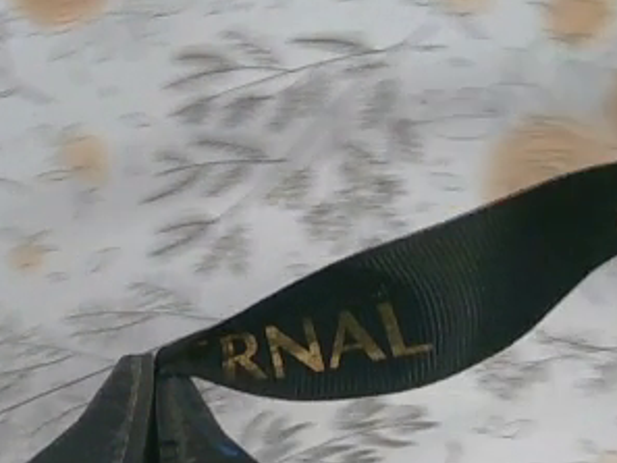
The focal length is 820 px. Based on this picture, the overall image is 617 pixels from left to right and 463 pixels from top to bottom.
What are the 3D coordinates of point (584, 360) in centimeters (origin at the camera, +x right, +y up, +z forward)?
(8.7, -4.2, 27.8)

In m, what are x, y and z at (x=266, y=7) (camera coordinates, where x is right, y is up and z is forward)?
(-0.015, 0.076, 0.283)

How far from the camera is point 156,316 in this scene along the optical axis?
283 mm

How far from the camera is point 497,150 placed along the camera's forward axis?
28.0cm

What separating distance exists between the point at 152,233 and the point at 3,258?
0.187 feet

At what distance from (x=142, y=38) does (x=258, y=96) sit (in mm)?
46

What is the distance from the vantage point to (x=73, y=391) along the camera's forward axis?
28.3 cm

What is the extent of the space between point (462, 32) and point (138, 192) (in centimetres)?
12.0

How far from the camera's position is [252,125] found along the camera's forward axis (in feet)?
0.927

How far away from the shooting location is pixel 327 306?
143mm

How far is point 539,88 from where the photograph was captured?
280mm

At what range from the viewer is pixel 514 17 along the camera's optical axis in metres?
0.281

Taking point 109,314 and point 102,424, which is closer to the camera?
point 102,424

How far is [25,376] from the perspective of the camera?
0.284 metres

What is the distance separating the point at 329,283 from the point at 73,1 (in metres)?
0.191

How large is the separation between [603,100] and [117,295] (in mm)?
172

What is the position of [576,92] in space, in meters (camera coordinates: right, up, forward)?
(0.083, 0.044, 0.280)

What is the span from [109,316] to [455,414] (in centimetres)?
12.3

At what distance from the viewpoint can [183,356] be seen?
136mm

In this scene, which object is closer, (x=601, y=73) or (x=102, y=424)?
(x=102, y=424)
